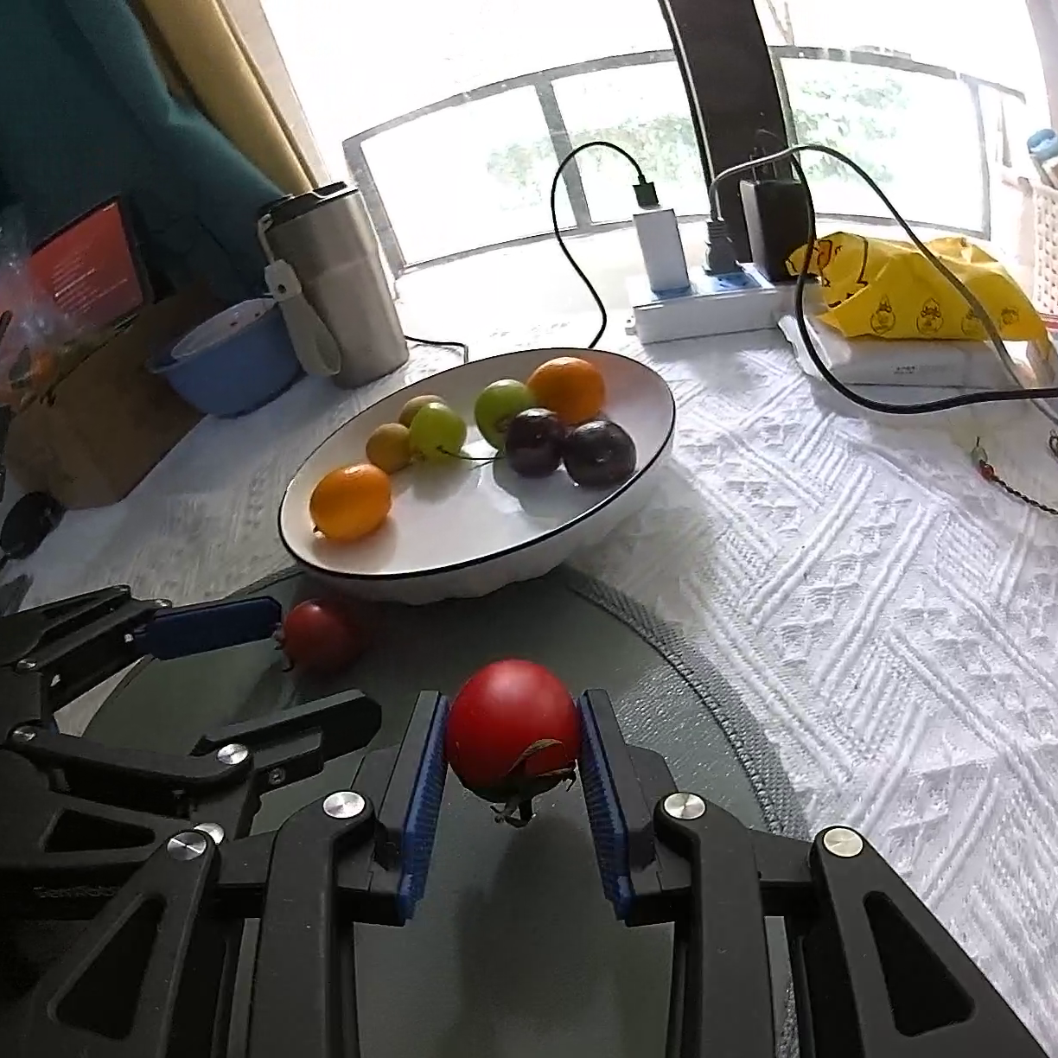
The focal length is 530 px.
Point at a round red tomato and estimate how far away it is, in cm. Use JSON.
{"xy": [512, 724], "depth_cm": 10.4}
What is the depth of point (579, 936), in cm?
10.2
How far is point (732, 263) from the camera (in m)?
0.299
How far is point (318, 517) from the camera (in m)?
0.214
